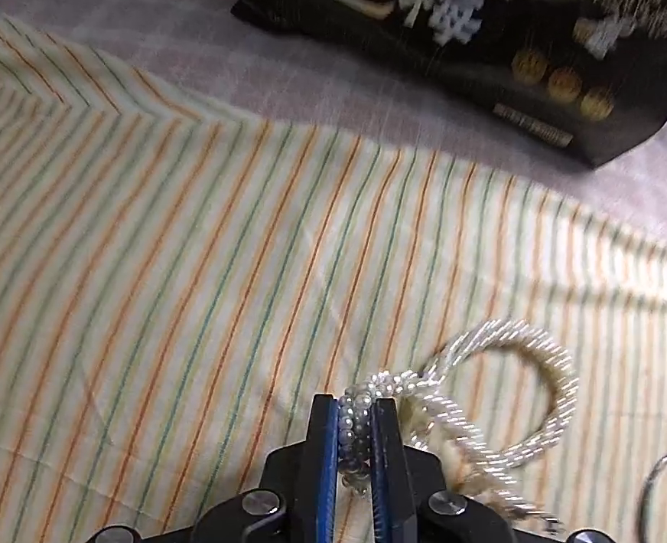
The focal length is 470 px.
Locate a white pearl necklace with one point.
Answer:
(510, 413)

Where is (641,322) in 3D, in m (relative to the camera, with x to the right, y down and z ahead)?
(0.151, 0.024, 0.195)

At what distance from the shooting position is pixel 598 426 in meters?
0.17

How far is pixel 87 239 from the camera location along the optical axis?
0.509 ft

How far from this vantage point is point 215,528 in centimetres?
7.0

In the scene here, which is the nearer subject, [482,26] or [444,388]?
[444,388]

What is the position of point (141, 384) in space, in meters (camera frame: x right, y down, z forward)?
(-0.062, 0.036, 0.140)

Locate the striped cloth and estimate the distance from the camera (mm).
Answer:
(43, 299), 143 mm

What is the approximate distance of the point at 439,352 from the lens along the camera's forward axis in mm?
167

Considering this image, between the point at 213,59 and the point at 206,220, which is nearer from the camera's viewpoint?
the point at 206,220

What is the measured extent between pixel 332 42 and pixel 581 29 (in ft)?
0.41

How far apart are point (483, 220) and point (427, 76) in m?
0.08

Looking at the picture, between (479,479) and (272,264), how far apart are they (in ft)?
0.34

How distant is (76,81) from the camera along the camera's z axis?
18.3 centimetres

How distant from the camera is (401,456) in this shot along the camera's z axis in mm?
95

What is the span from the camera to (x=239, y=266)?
165 mm

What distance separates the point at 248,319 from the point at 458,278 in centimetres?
8.3

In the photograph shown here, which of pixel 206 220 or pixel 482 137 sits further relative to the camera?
pixel 482 137

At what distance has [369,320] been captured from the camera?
168mm
